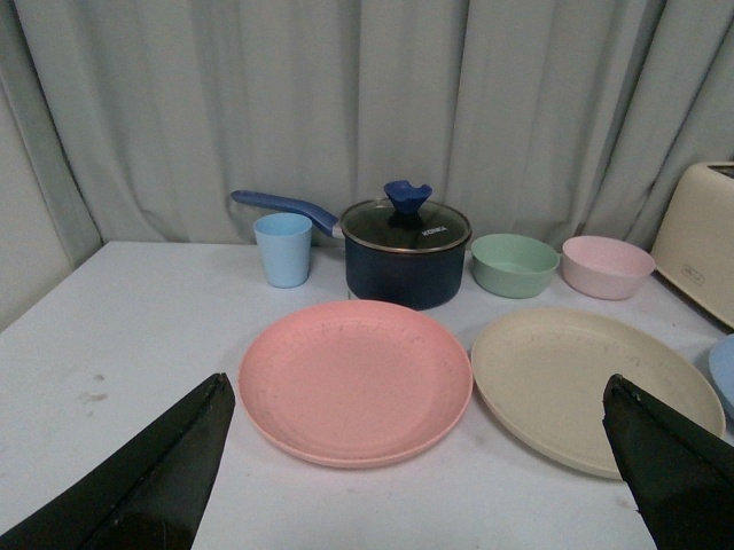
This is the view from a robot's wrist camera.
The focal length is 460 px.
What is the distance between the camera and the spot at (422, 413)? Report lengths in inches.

Approximately 16.8 inches.

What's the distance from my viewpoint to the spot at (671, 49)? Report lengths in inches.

Approximately 21.4 inches.

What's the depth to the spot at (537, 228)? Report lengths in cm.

Approximately 70.4 centimeters.

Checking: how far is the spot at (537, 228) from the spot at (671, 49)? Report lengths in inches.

Approximately 10.8 inches.

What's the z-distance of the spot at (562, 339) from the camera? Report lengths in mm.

Approximately 524 millimeters.

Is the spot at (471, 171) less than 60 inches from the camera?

Yes.

